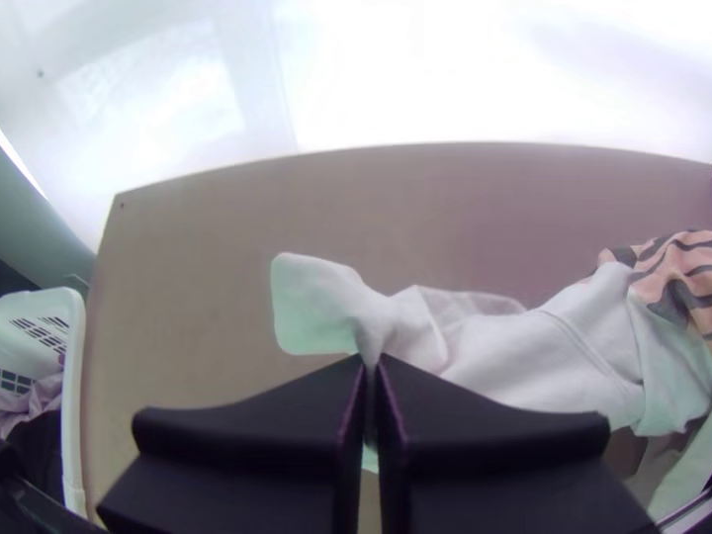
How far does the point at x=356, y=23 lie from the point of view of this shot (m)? Its depth is about 0.388m.
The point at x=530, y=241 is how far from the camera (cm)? Roughly 31.9cm from the viewpoint.
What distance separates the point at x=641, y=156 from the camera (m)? 0.386m.
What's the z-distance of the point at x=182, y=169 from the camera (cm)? Estimated at 57.2cm.
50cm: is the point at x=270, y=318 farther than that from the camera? No
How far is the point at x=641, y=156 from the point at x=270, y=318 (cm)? They're about 58.9cm apart.
